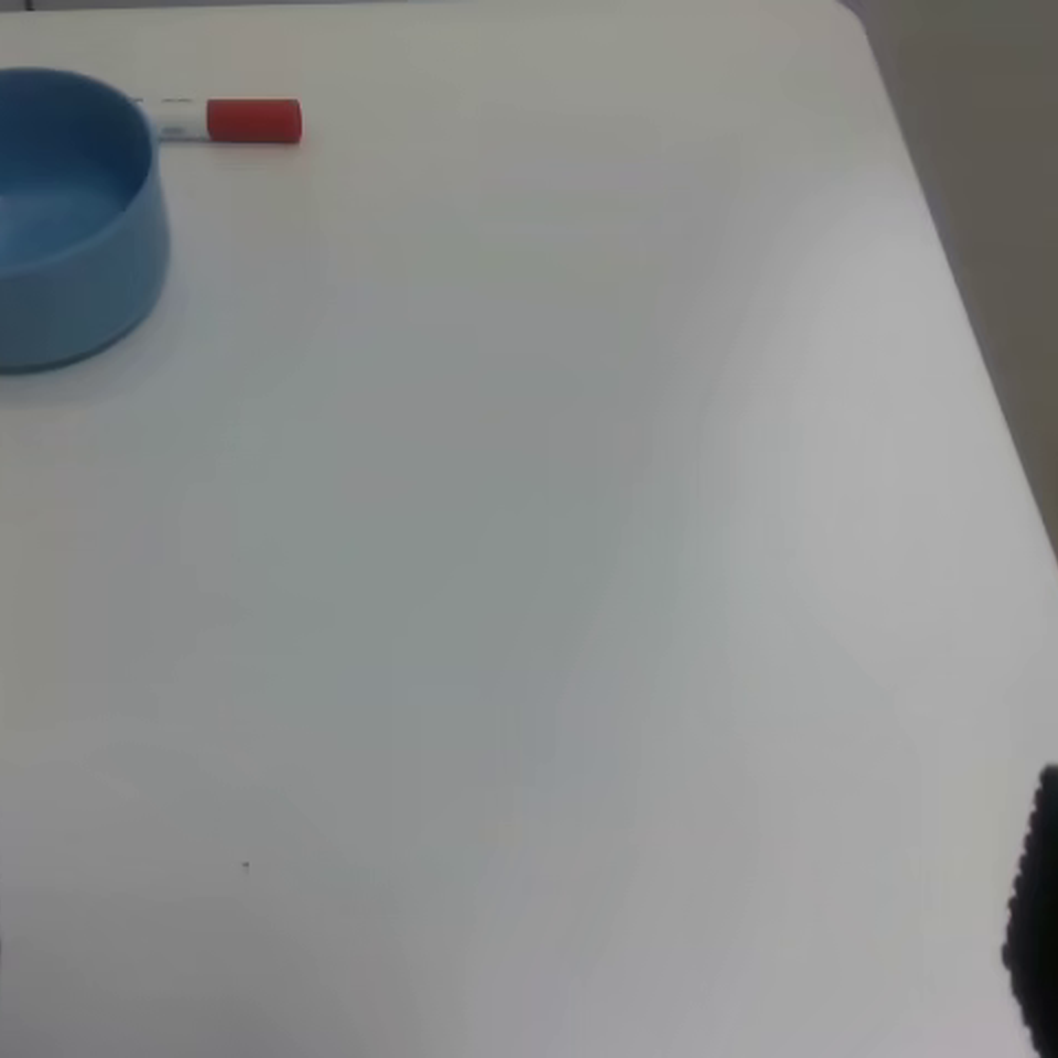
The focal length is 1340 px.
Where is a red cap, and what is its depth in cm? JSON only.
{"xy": [236, 120], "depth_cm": 57.4}
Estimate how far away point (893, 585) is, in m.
0.450
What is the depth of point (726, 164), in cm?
58.5
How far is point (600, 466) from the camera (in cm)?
48.0
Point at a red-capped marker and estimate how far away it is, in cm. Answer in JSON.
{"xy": [181, 120], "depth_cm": 57.6}
